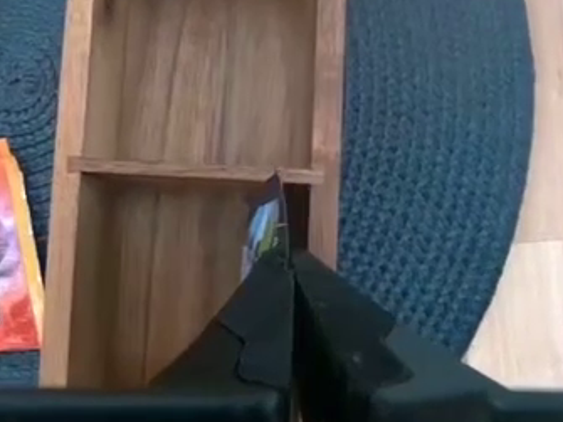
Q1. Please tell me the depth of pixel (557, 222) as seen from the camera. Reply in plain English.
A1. Approximately 204 mm.

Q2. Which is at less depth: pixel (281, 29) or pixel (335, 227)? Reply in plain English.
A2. I'd say pixel (335, 227).

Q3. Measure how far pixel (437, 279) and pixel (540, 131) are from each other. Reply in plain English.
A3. I'd say 65 mm.

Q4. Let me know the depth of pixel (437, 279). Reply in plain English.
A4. Pixel (437, 279) sits about 199 mm away.

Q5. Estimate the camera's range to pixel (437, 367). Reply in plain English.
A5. It's about 67 mm away.

